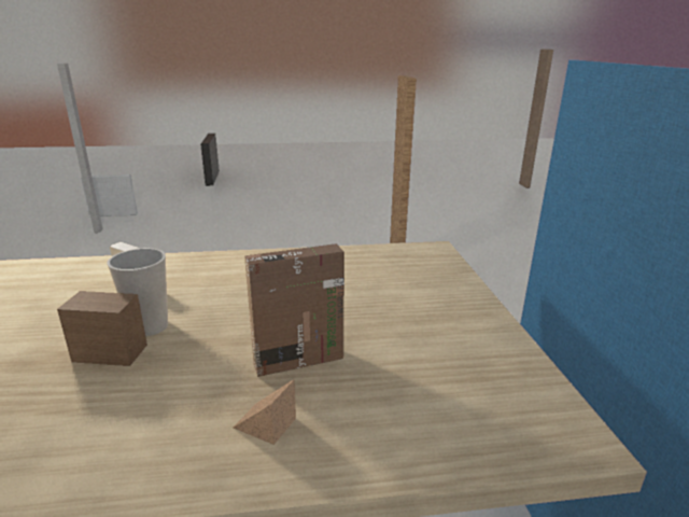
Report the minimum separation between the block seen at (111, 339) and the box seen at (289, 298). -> roughly 0.15 m
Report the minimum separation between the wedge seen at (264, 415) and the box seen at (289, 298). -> roughly 0.05 m
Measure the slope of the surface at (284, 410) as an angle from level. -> roughly 90 degrees
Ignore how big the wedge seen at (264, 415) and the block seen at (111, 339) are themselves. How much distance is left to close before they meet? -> roughly 0.18 m
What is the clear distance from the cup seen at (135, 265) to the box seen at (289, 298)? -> roughly 0.15 m
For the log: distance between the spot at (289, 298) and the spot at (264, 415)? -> roughly 0.13 m
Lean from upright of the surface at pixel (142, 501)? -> roughly 90 degrees
